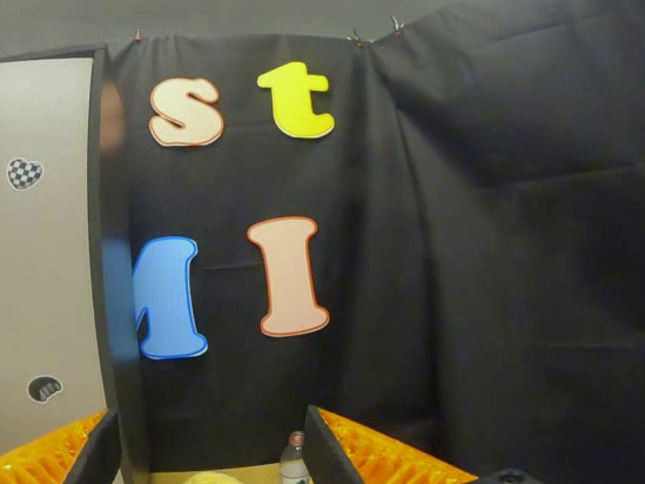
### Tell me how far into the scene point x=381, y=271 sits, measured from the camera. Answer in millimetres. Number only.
834

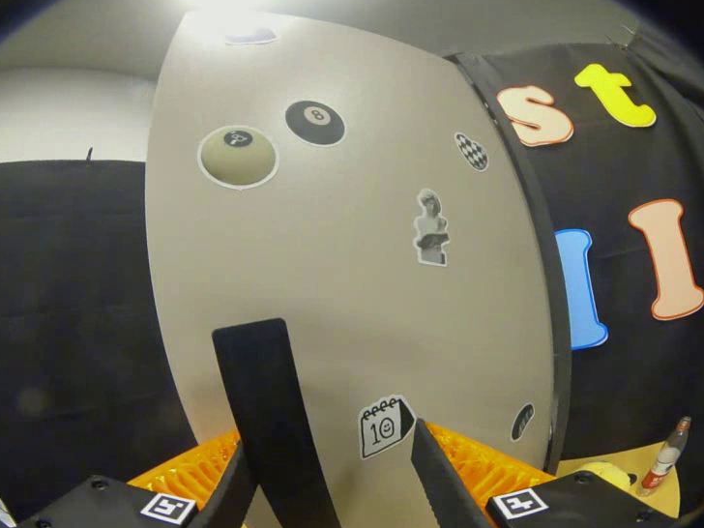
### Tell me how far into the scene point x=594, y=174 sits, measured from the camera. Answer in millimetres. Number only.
507

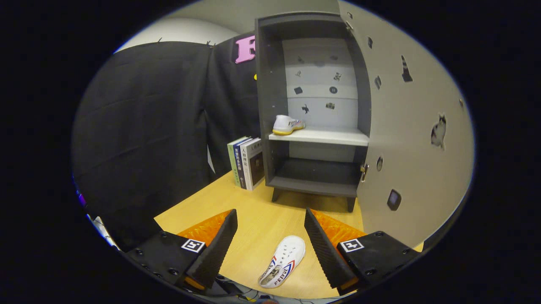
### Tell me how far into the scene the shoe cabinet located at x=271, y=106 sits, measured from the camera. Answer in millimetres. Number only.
449

